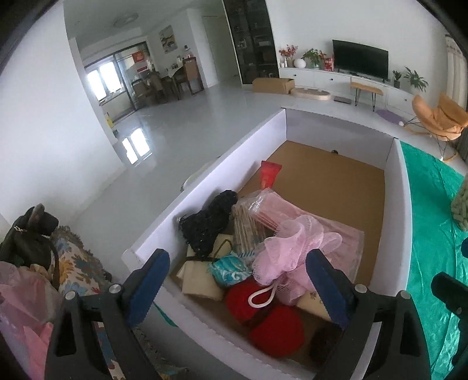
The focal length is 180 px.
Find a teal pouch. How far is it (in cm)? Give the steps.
Location: (231, 270)
Edges: (221, 257), (237, 283)
Span in pixels = sqrt((237 - 221)^2 + (283 - 257)^2) = 31 px
Physical span ≈ 3.9 cm
Distance = focal length * physical span / span in pixels = 180 * 3.9 / 31 = 22.6 cm
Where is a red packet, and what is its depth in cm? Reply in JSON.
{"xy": [270, 174], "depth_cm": 36.7}
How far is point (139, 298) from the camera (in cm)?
6.1
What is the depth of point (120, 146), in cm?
232.2
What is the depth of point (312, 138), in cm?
43.4
